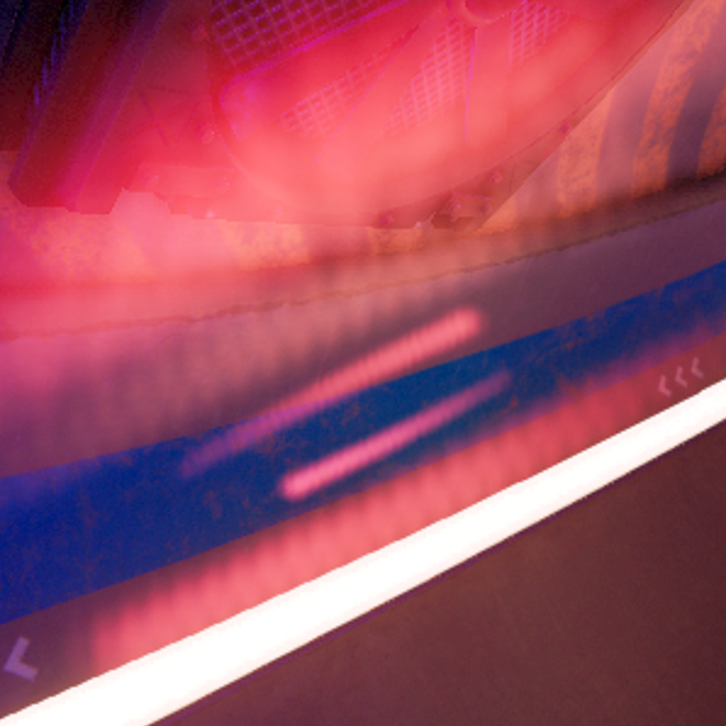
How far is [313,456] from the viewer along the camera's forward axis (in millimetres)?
10641

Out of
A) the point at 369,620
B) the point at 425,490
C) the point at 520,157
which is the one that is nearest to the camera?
the point at 520,157

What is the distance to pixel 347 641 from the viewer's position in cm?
1033

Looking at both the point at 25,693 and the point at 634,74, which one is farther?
the point at 634,74

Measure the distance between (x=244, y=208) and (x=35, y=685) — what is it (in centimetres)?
530

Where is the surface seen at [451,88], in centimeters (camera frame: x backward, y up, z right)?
(-819, 278, 91)

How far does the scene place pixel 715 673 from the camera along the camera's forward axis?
1277 cm

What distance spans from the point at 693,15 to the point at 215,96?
24.0 feet

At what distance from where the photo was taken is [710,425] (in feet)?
53.6

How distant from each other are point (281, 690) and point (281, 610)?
3.95 ft

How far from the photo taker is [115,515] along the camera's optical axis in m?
8.72

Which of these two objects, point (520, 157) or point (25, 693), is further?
point (520, 157)

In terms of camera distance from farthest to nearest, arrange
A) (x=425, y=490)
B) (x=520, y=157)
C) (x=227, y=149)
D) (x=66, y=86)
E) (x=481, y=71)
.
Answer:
(x=425, y=490)
(x=520, y=157)
(x=481, y=71)
(x=227, y=149)
(x=66, y=86)

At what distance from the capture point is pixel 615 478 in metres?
14.8

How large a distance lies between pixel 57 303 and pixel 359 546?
5535 millimetres

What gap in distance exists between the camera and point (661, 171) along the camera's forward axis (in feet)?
44.5

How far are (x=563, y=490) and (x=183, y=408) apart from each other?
806cm

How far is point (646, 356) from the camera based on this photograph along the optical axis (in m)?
15.1

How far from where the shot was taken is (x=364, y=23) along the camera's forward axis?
607 centimetres

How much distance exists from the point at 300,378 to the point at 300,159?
3140 millimetres

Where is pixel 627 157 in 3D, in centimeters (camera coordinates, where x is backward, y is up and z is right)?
(-1266, 324, 422)

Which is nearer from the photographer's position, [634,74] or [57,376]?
[57,376]

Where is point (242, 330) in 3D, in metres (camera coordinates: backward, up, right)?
(-8.82, 0.34, -1.35)
